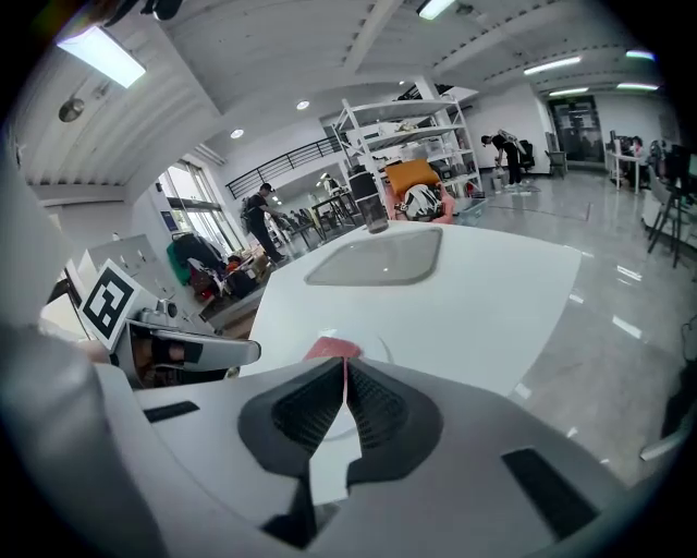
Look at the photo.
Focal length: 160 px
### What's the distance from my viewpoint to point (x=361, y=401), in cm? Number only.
8.5

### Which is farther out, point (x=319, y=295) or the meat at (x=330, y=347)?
point (x=319, y=295)

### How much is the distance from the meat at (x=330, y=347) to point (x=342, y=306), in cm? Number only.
10.8

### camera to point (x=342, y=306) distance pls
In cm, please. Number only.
30.0

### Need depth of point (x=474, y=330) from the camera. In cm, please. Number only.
15.3

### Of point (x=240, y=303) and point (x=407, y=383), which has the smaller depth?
point (x=407, y=383)

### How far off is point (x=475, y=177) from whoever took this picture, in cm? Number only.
206.6

